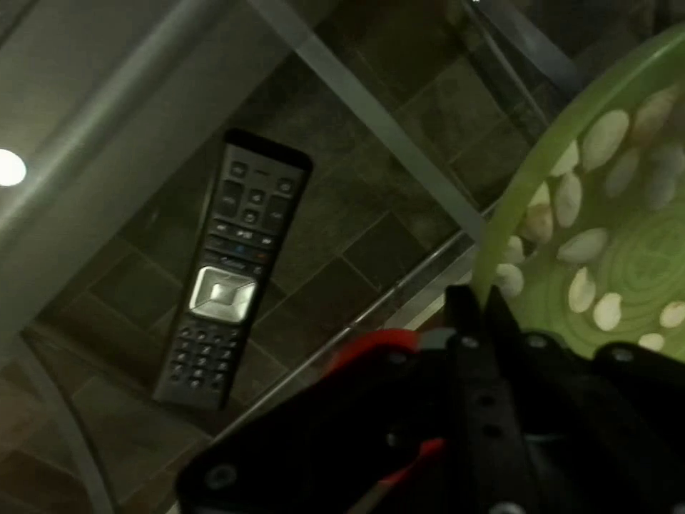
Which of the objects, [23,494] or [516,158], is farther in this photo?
[23,494]

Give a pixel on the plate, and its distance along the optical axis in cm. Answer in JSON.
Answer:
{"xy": [656, 250], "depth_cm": 20.8}

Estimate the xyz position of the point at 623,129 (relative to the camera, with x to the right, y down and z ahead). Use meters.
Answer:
(0.098, -0.044, 0.175)

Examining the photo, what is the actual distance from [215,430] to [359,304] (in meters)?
0.50

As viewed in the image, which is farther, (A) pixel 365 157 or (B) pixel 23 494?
(B) pixel 23 494

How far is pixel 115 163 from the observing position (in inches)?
13.37

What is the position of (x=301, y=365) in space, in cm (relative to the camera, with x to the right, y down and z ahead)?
(-9.9, 26.6, 129.3)

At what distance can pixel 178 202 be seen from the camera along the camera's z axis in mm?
1091

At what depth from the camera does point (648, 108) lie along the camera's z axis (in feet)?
0.57

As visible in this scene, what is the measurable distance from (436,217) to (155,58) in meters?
0.90

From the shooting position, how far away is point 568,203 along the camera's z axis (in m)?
0.19

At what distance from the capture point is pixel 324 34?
314 millimetres

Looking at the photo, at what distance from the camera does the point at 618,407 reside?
0.09 metres

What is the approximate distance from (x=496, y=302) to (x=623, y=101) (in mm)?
84

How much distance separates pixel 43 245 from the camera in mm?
359

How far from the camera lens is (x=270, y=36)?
310mm

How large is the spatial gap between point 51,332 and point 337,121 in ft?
2.54

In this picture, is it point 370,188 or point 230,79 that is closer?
point 230,79
